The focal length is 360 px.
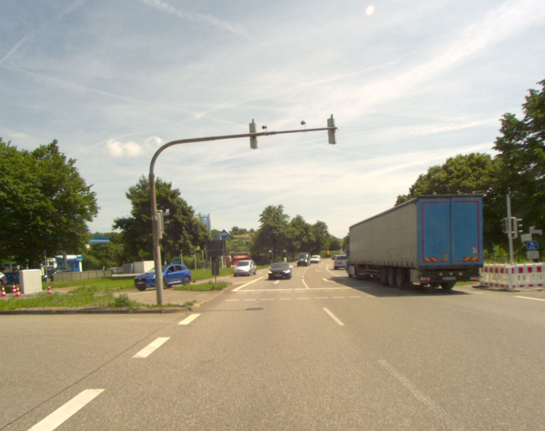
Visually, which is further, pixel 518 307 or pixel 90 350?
pixel 518 307

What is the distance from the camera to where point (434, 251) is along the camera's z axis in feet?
43.3

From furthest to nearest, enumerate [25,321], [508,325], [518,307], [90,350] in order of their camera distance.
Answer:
1. [518,307]
2. [25,321]
3. [508,325]
4. [90,350]

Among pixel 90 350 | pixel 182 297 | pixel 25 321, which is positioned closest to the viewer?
pixel 90 350

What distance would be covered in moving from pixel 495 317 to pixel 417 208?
613 cm

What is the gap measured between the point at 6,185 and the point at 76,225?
17.7 ft

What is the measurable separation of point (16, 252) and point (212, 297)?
1893cm

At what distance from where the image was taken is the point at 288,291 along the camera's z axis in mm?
18113

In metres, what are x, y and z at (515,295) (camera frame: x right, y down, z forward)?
(9.84, 3.32, 14.64)

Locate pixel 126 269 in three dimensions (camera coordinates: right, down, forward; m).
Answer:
(-30.53, 11.31, 72.31)

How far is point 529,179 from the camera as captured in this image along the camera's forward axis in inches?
932

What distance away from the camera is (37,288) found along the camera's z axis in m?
22.3

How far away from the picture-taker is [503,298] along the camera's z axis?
13408mm

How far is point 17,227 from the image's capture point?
81.2 feet

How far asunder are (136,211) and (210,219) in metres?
17.2

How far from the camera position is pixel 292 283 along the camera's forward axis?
2483 centimetres

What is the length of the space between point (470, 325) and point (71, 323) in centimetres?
1051

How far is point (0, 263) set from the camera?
2498 centimetres

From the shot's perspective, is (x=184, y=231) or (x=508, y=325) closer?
(x=508, y=325)

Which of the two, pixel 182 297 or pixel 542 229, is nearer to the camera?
pixel 182 297

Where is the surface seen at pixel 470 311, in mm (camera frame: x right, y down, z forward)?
(5829, 2869, 10541)

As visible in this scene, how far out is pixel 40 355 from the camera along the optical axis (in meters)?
6.33

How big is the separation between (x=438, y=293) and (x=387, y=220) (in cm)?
453
